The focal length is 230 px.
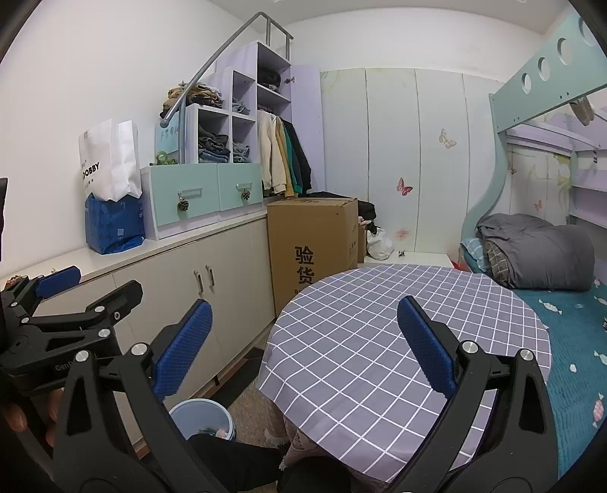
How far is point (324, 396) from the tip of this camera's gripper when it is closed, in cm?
19.8

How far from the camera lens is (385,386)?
0.792 feet

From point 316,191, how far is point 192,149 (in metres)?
1.051

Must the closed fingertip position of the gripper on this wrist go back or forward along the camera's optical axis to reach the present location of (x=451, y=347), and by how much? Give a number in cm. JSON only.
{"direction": "back", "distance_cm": 6.4}

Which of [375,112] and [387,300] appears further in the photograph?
[375,112]

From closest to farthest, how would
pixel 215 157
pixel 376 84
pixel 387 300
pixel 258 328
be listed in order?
pixel 387 300 → pixel 215 157 → pixel 258 328 → pixel 376 84

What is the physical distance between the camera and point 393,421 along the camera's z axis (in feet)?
0.605

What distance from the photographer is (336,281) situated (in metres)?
0.571

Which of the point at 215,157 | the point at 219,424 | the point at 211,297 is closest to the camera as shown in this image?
the point at 219,424

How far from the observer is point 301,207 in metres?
1.164

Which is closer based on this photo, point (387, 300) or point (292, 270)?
point (387, 300)

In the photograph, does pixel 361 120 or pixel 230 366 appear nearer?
pixel 230 366

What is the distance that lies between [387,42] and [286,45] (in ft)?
2.842

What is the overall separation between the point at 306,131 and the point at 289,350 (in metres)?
1.672

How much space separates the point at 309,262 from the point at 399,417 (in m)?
1.042

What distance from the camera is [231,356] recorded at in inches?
41.17

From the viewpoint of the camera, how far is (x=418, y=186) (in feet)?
5.063

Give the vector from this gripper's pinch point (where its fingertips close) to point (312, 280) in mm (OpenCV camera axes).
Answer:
(45, 211, 1116)

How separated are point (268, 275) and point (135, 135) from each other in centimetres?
102.6

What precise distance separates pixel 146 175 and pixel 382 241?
142.7 centimetres

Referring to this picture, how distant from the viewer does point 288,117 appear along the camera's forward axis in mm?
1702

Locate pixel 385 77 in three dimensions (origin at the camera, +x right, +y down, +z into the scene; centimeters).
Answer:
(62.4, -119.9, 141.9)

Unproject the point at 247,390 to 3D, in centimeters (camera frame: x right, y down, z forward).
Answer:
(-27.6, 75.9, 92.7)

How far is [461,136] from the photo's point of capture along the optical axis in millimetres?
1310

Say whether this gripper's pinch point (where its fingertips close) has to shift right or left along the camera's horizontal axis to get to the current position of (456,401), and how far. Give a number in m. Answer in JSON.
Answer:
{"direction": "right", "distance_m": 0.041}

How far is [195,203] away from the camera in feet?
3.079

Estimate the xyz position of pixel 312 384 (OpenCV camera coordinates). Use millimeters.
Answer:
(11, 197, 259)
